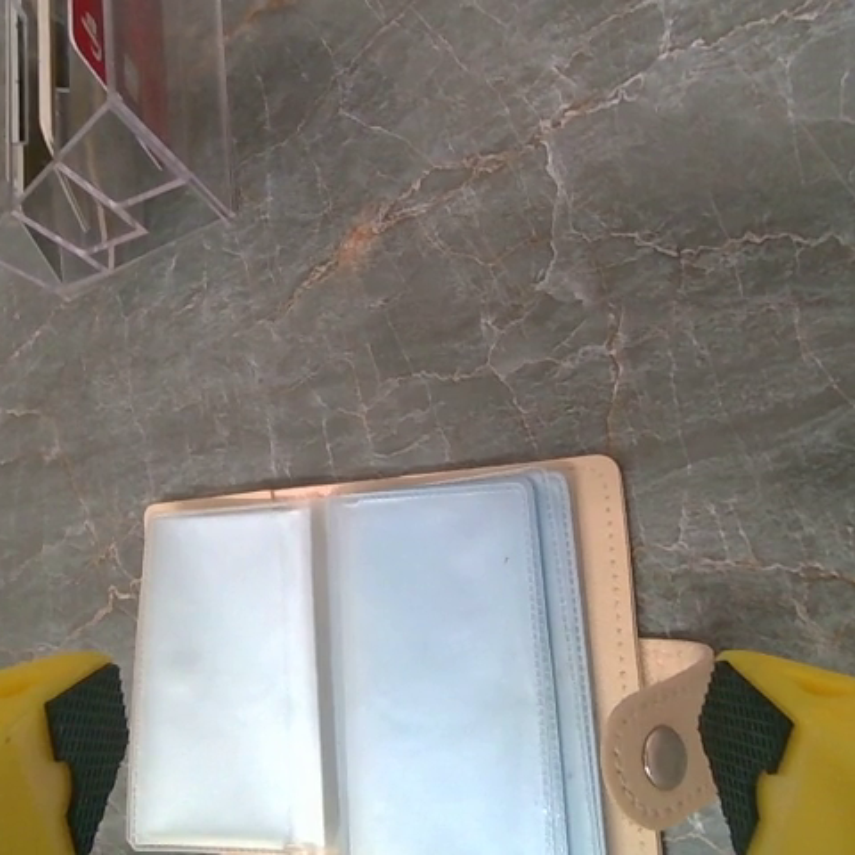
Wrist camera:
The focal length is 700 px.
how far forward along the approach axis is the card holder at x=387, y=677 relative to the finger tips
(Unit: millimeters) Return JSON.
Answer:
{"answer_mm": 63}
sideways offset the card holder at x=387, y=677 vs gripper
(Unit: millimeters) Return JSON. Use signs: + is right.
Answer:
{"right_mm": -6}
